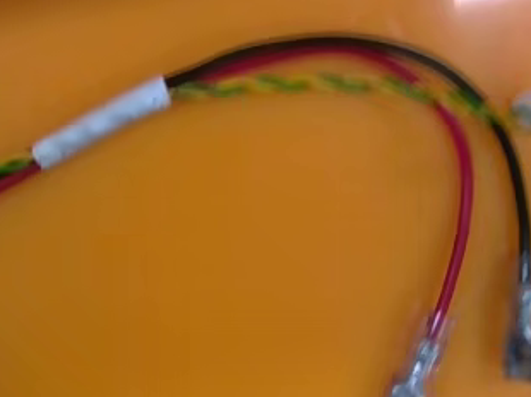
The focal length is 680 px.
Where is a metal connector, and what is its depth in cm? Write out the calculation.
Location: (528, 348)
Opposite edges: (528, 271), (528, 380)
Size in the image = 380 - 271 = 109 px
Real size ~ 1.9 cm
Distance from the camera = focal length * real size / size in the image = 680 * 1.9 / 109 = 11.9 cm
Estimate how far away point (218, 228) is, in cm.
11.6
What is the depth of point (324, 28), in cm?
10.9
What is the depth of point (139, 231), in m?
0.12
